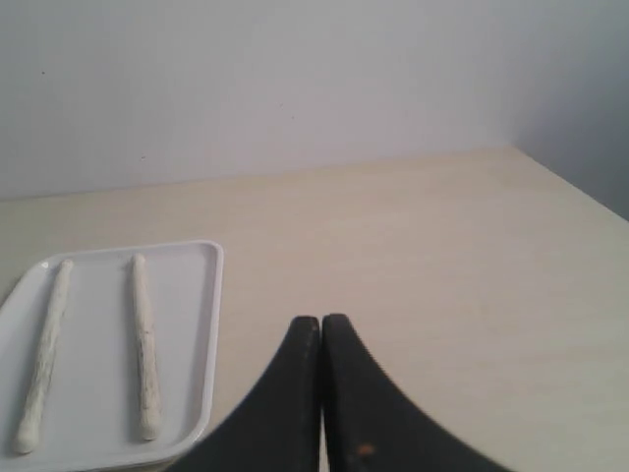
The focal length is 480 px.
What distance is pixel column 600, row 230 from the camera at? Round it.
About 21 inches

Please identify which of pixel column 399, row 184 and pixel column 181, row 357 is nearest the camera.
Pixel column 181, row 357

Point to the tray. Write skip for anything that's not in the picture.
column 195, row 335

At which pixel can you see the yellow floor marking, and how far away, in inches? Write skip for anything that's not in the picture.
skip

